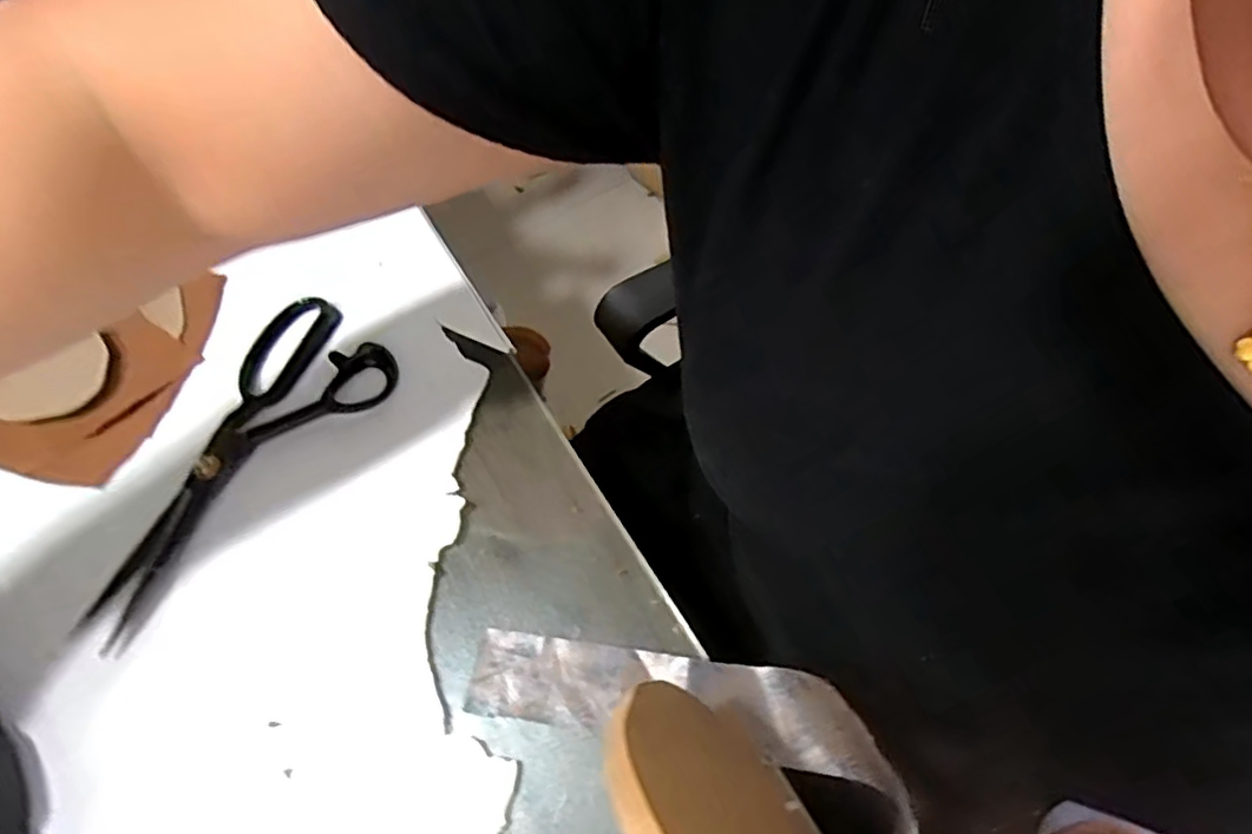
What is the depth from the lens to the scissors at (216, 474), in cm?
43.6
